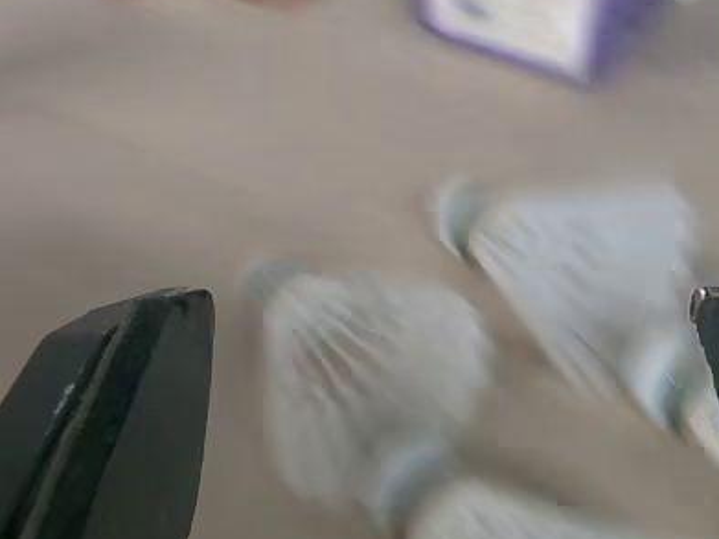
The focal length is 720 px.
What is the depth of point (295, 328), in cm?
19.4
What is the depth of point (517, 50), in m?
0.34
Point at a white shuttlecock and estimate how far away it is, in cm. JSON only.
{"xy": [377, 361], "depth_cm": 19.0}
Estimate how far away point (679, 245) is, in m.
0.23
